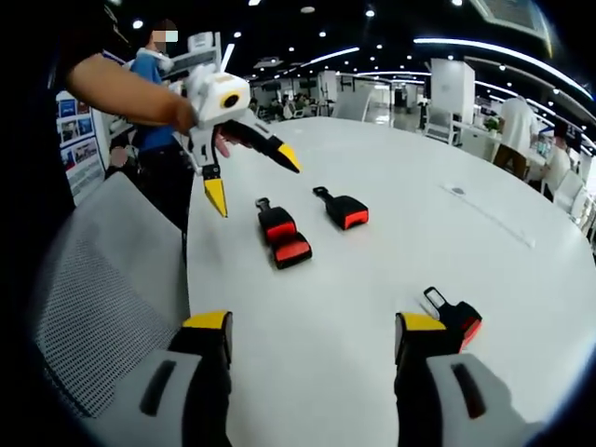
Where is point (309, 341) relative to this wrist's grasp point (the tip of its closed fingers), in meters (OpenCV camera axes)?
(0.000, 0.055, 0.052)

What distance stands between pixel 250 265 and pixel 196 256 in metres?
0.107

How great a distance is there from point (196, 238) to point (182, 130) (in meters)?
0.200

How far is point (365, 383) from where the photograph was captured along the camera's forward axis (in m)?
0.134

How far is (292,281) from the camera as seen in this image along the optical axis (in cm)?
24.3

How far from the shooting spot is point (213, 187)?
22.2cm

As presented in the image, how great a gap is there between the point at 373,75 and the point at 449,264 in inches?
286.52

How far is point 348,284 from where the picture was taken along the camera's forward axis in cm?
23.1

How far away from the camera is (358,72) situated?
5.020 m

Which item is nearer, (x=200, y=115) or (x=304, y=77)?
(x=200, y=115)

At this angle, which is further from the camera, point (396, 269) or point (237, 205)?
point (237, 205)

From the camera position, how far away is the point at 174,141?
80.9 cm

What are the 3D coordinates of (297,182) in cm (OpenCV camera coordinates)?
(-2.1, -11.3, 47.6)

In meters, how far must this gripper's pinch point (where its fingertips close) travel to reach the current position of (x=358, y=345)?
0.087

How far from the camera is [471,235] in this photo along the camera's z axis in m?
0.265

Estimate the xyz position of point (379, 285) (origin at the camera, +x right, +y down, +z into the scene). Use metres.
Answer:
(0.091, 0.071, 0.224)

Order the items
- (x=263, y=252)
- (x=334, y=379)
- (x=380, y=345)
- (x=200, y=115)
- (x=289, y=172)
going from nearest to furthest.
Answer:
(x=334, y=379) < (x=380, y=345) < (x=200, y=115) < (x=263, y=252) < (x=289, y=172)

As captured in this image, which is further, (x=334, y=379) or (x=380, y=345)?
(x=380, y=345)

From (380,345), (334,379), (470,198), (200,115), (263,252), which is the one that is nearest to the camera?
(334,379)

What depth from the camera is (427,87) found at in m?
3.724

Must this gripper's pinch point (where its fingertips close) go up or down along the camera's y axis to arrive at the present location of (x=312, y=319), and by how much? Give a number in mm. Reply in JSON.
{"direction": "down", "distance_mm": 39}

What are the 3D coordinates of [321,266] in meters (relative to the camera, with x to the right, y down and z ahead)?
(0.021, 0.052, 0.258)

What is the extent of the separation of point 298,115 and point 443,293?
6.152 metres

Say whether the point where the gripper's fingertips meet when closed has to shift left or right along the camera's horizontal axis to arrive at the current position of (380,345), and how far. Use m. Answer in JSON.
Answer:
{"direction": "right", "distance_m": 0.071}

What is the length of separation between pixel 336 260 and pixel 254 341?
150mm

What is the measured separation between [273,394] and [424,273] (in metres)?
0.231

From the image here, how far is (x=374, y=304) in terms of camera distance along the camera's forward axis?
0.671ft
